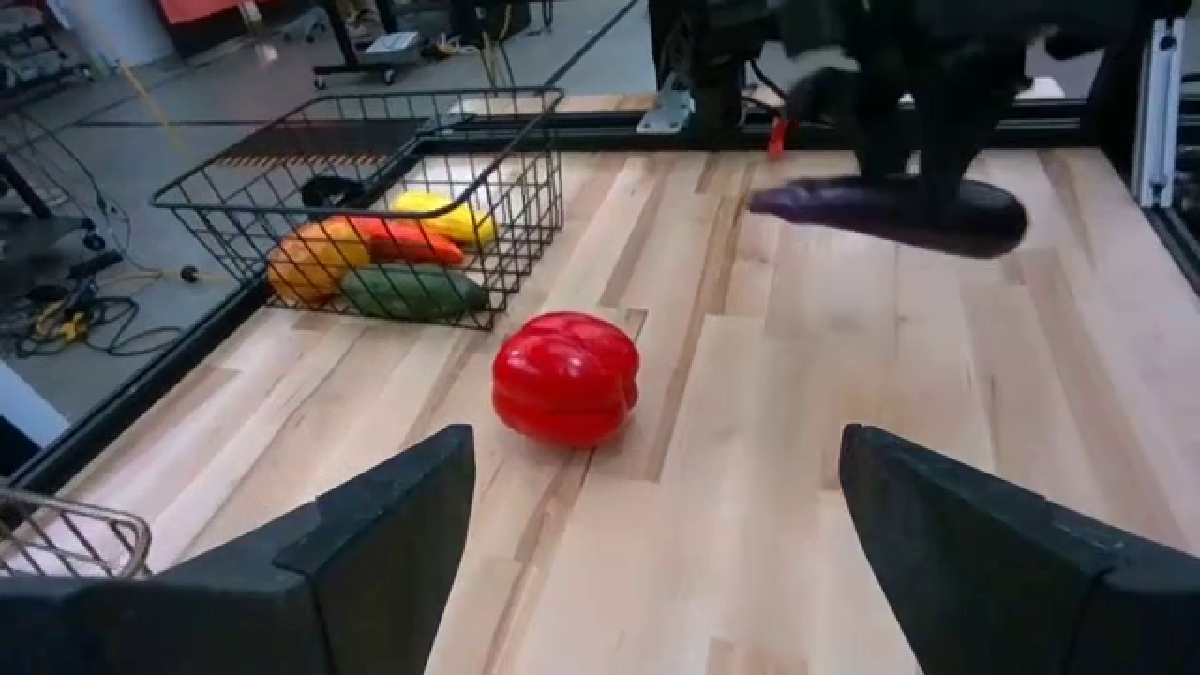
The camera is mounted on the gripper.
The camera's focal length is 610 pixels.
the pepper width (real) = 8.4 centimeters.
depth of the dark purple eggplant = 33.7 centimeters.
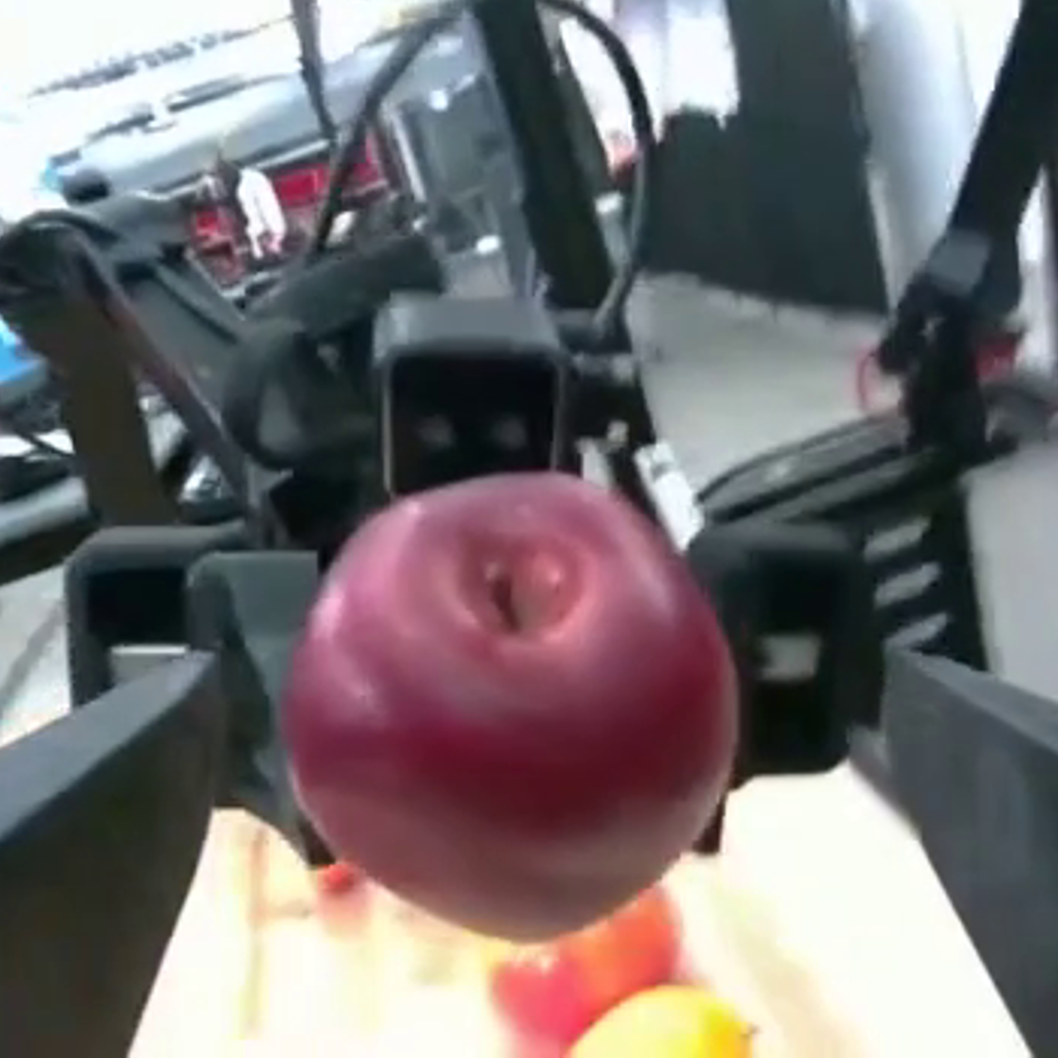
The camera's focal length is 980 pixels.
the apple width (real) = 6.5 centimeters.
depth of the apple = 12.7 centimeters.
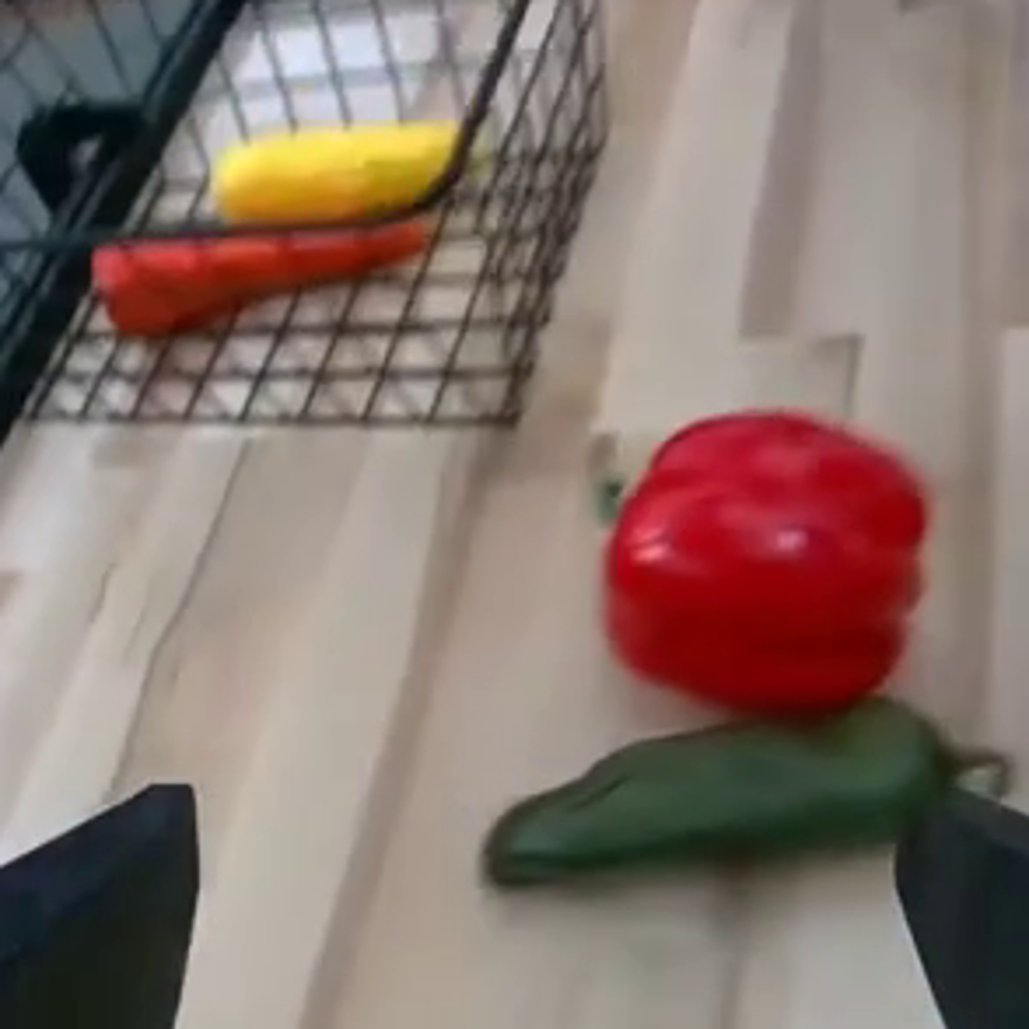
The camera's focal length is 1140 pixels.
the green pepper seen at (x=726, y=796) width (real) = 3.4 centimeters.
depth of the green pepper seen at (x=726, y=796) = 28.8 centimeters.
